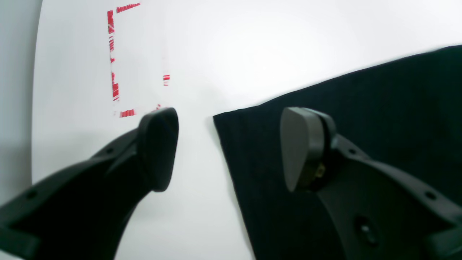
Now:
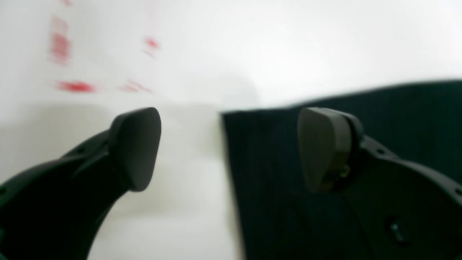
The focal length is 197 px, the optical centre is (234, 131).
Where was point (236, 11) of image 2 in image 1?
[215, 48]
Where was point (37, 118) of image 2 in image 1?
[104, 135]
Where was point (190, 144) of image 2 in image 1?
[193, 140]
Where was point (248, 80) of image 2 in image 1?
[227, 91]
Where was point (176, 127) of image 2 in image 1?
[184, 129]
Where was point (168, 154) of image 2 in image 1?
[180, 148]
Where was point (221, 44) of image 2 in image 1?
[207, 71]
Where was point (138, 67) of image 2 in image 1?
[158, 95]
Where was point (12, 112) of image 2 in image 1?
[91, 133]
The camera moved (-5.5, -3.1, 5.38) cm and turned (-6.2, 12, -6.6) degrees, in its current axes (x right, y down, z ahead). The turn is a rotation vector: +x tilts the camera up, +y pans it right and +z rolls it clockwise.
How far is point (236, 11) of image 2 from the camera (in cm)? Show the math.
Match in image 1: (215, 48)
Lens distortion: small
Corrected for the turn = (215, 48) rotated by (6.2, -12, 6.6) degrees = (182, 13)
Shift in x = 182 - 236 = -54 px
Pixels from centre = 182 - 234 = -52 px
Depth = (focal length * move right - pixels from centre * move ahead) / shift = (197 * (-5.5) - (-52) * 5.38) / (-54) = (-1083.5 - (-279.76)) / (-54) = -803.74 / (-54) = 14.9 cm
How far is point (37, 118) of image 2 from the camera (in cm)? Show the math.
Match in image 1: (104, 135)
Lens distortion: small
Corrected for the turn = (104, 135) rotated by (6.2, -12, 6.6) degrees = (34, 92)
Shift in y = 92 - 118 = -26 px
Pixels from centre = 92 - 131 = -39 px
Depth = (focal length * move down - pixels from centre * move ahead) / shift = (197 * (-3.1) - (-39) * 5.38) / (-26) = (-610.7 - (-209.82)) / (-26) = -400.88 / (-26) = 15.4 cm
